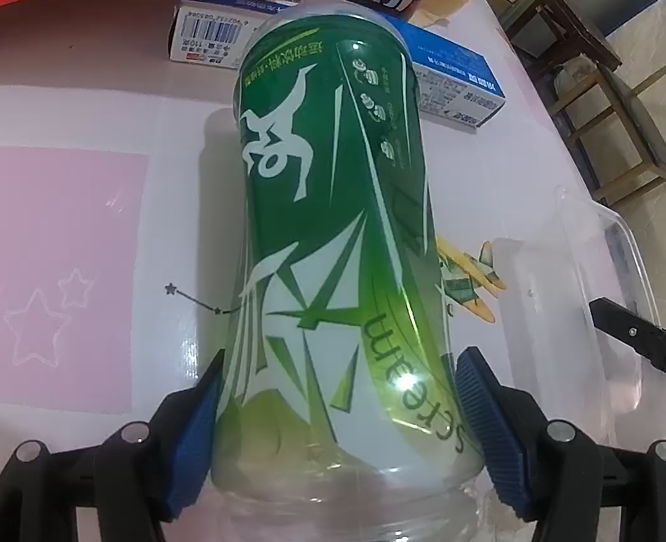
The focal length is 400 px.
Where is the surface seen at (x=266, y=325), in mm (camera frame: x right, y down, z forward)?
(-15, 12, 88)

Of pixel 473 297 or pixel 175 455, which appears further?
pixel 473 297

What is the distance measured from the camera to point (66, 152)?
12.7cm

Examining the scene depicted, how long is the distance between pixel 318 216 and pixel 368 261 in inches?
0.66

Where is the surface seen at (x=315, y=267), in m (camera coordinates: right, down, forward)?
(-0.004, -0.001, 0.091)

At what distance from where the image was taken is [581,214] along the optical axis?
28.6 centimetres

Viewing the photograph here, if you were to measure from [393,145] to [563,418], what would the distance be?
0.188m

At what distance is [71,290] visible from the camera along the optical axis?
4.47 inches

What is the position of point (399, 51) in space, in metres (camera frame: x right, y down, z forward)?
(0.022, -0.076, 0.122)

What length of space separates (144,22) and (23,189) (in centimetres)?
11.6

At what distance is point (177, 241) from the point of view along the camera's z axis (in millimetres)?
137

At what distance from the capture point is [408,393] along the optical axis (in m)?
0.080

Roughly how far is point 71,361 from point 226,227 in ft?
0.249

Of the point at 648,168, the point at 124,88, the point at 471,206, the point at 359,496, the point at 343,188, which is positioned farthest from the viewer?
the point at 648,168

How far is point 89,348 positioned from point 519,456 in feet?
0.411

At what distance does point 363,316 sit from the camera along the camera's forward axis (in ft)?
0.281

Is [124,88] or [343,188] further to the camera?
[124,88]

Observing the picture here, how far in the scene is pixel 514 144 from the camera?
0.881 ft

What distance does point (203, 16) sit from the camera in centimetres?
14.5

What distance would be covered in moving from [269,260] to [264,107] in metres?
0.048

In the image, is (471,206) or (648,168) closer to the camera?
(471,206)

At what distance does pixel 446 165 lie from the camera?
0.218m

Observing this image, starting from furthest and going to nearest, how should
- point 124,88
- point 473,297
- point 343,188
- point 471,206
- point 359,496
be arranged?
point 471,206 → point 473,297 → point 124,88 → point 343,188 → point 359,496
